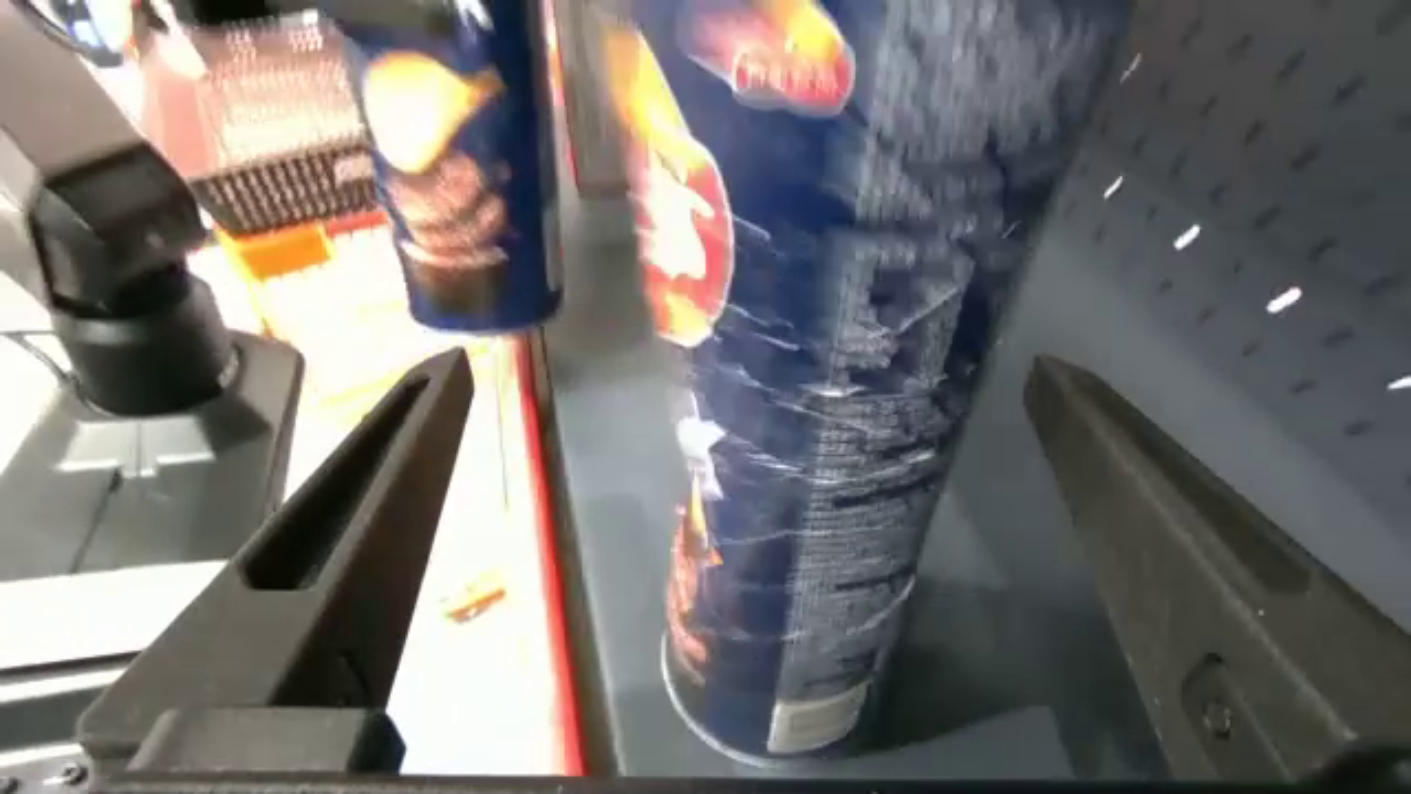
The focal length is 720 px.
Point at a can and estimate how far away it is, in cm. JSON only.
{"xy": [448, 76], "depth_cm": 24.3}
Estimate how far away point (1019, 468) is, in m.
0.292
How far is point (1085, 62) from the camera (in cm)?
10.1
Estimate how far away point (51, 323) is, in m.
0.418
